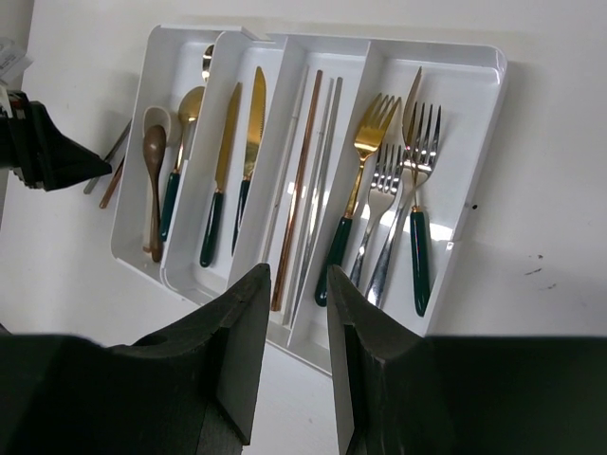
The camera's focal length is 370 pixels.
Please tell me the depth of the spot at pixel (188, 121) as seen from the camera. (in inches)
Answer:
16.5 inches
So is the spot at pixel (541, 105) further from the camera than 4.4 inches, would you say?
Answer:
yes
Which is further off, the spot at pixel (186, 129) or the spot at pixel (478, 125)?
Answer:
the spot at pixel (186, 129)
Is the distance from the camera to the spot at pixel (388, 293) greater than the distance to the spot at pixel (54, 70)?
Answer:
no
